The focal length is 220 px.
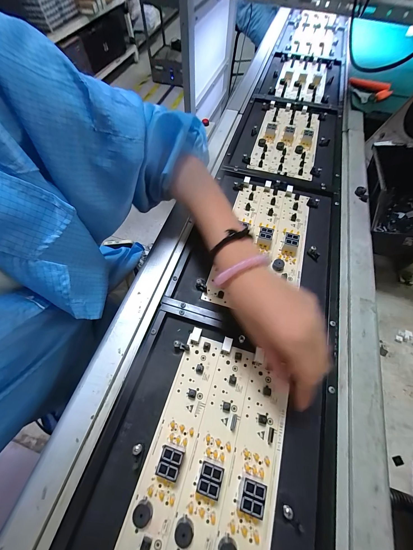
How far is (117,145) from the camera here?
22.7 cm

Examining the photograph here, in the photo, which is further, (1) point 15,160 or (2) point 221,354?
(2) point 221,354

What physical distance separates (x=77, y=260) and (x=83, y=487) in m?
0.228

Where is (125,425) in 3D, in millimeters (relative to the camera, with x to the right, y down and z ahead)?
(-89, 164, 241)

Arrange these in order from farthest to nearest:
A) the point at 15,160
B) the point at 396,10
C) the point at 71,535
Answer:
1. the point at 396,10
2. the point at 71,535
3. the point at 15,160

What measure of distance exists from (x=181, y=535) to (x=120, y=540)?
5.7 cm

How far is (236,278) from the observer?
219 mm

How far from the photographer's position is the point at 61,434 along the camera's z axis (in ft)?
0.743

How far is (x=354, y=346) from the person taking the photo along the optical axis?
0.900 ft

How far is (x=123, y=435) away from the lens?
0.237 metres

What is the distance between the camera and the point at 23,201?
17.3 centimetres

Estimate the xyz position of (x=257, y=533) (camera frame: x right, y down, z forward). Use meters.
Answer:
(0.047, 0.236, 0.202)

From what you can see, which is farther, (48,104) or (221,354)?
(221,354)

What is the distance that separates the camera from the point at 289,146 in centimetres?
49.5

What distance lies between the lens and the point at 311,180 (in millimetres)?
444

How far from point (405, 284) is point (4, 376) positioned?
0.650 meters

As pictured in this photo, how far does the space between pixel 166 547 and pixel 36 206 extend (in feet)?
1.046

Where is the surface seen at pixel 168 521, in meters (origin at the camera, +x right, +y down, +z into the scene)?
(-0.035, 0.230, 0.206)

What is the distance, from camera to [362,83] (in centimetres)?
62.4

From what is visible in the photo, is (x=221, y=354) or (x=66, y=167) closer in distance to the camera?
(x=66, y=167)

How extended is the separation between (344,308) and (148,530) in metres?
0.327

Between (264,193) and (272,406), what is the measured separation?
35.0cm

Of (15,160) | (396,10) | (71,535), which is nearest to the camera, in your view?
(15,160)
